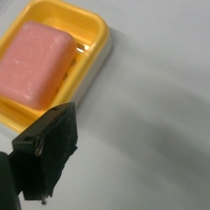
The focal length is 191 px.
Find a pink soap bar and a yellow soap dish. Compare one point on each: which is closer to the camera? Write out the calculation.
Pink soap bar: pixel (32, 64), depth ≈ 16.6 cm
Yellow soap dish: pixel (90, 24), depth ≈ 18.8 cm
Compare the depths: 16.6 < 18.8
Closer to the camera: pink soap bar
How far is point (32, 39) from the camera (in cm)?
17.4
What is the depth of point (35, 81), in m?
0.16
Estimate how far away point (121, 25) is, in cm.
21.9
